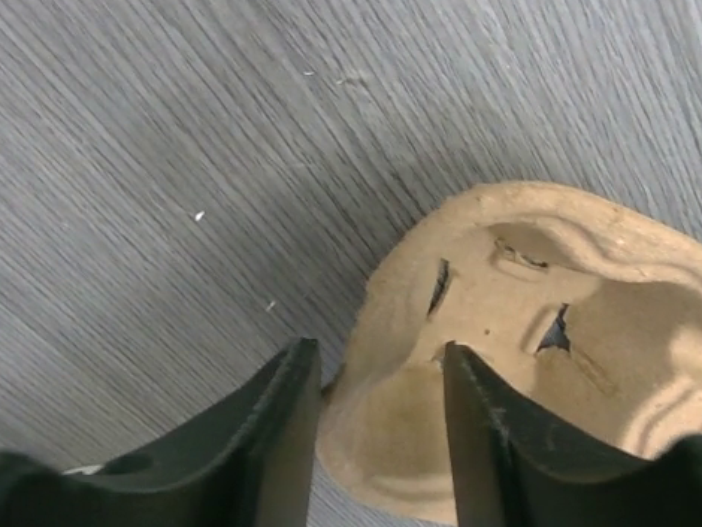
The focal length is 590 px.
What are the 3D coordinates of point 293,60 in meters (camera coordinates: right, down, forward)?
(-0.014, -0.051, 0.152)

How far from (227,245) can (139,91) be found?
0.152 feet

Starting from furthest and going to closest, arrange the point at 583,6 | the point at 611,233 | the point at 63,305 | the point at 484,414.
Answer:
the point at 63,305 > the point at 583,6 > the point at 611,233 > the point at 484,414

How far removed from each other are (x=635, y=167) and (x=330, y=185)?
9.1 cm

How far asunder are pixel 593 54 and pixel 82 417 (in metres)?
0.191

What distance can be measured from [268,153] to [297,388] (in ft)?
0.242

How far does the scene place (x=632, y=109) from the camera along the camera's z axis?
0.163 metres

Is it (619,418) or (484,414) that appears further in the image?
(619,418)

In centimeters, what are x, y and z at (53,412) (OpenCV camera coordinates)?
(-9.6, 4.8, 19.4)

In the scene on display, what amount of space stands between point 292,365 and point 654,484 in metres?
0.093

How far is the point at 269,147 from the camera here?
0.161 m

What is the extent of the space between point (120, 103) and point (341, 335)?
0.091 metres

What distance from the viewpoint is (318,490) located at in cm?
21.8

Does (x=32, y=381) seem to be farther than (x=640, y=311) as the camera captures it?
Yes

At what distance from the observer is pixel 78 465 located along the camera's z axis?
204 mm

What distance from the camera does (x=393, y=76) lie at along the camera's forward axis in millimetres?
155

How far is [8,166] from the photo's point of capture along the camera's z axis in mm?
159

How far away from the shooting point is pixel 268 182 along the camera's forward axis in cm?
16.5

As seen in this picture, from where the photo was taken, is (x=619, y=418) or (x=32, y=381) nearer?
(x=619, y=418)

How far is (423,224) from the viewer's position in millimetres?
128

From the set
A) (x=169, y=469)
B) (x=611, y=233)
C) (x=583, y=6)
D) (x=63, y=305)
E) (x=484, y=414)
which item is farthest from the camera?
(x=63, y=305)

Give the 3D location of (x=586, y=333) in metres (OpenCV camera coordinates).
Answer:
(0.075, 0.022, 0.182)

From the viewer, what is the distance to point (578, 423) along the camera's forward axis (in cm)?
17.9
